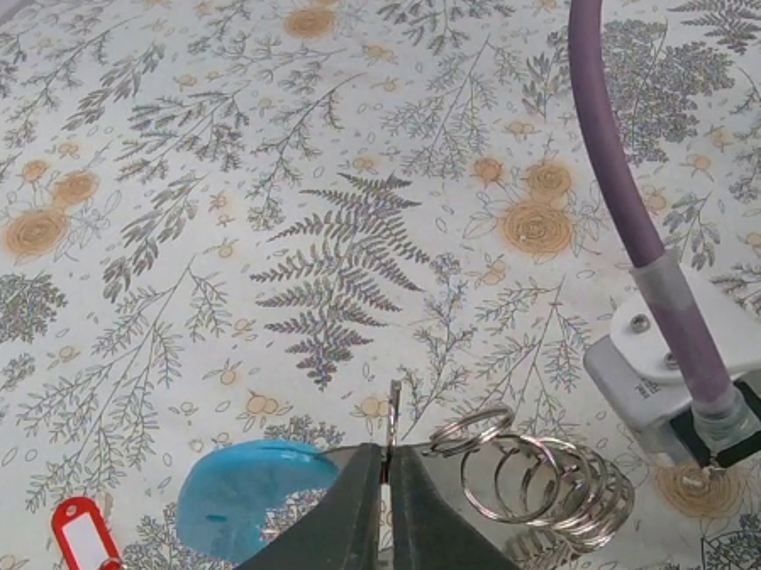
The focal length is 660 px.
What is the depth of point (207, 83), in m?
0.477
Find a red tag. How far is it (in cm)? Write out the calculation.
Position in the image: (80, 530)
Edge pixels: (63, 550), (107, 530)
Apparent span = sqrt((107 - 63)**2 + (550 - 530)**2) = 48 px
Real span ~ 2.2 cm
Distance = focal length * real span / apparent span = 660 * 2.2 / 48 = 30.3 cm
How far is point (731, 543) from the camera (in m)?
0.299
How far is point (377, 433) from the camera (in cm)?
33.4
